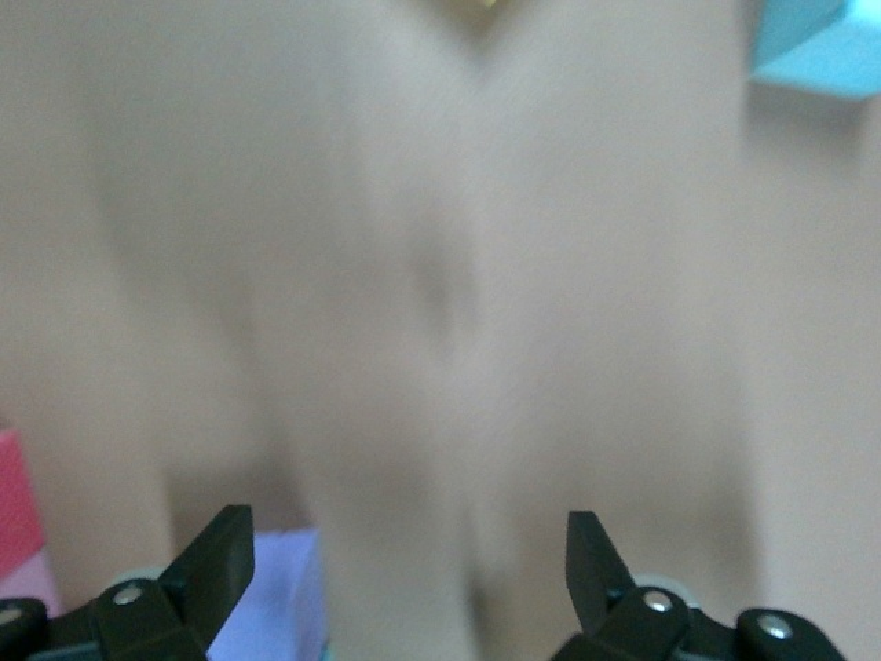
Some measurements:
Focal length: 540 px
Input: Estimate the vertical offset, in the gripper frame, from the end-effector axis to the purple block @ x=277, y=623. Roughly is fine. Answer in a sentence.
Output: The gripper should go 6 cm down.
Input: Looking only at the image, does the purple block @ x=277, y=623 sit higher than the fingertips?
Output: No.
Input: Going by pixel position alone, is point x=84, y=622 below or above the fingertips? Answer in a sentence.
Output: In the picture, point x=84, y=622 is below the fingertips.
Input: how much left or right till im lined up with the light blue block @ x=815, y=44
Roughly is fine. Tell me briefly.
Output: About 17 cm to the right.
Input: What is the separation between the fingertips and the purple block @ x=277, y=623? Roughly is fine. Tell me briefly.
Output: 9 cm away.
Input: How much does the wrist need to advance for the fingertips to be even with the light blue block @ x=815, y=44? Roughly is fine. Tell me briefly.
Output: About 7 cm.
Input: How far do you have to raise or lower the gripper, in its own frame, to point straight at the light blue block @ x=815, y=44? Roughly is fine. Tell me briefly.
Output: A correction of 18 cm up.
